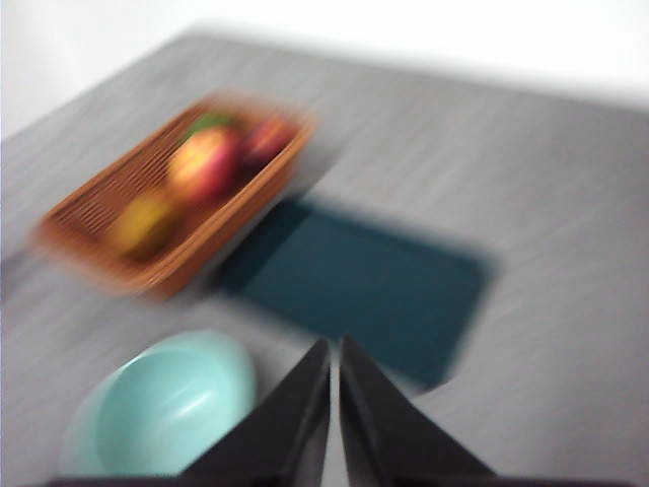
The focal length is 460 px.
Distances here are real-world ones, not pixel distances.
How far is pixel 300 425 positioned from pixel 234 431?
1.1 cm

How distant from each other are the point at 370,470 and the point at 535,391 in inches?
13.80

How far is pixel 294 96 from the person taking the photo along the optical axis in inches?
29.91

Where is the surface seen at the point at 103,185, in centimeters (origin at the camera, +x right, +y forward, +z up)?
(-27.4, 55.0, 6.8)

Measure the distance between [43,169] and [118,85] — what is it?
253 mm

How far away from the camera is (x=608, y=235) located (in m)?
0.49

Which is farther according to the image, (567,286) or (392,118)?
(392,118)

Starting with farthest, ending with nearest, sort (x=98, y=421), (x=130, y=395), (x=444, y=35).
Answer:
(x=444, y=35) > (x=130, y=395) > (x=98, y=421)

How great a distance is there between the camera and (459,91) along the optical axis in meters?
0.71

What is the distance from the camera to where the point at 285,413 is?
0.272 feet

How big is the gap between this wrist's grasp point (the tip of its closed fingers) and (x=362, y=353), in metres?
0.01

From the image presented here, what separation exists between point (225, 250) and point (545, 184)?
390 mm

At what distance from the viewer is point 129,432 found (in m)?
0.37

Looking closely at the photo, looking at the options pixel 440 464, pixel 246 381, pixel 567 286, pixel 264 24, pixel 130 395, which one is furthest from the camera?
pixel 264 24

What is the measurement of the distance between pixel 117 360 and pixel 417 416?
430mm

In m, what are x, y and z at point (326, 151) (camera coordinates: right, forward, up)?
(-0.010, 0.649, 0.129)

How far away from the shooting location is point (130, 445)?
1.207 ft

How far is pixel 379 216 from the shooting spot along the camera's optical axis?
1.782 feet

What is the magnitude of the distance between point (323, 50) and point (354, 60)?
0.07 m

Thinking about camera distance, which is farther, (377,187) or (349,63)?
(349,63)

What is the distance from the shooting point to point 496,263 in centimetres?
47.7

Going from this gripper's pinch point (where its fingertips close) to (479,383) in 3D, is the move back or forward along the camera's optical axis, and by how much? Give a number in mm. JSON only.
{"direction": "forward", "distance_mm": 265}

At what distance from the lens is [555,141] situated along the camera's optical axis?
609mm

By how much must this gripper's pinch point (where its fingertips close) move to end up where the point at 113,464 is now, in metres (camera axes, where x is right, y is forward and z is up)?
(-0.165, 0.220, -0.137)

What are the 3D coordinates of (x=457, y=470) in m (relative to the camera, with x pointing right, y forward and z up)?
(0.018, 0.067, -0.033)

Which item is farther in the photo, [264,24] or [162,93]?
[264,24]

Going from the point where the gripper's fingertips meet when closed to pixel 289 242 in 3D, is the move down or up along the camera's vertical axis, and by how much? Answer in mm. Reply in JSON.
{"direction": "up", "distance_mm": 29}
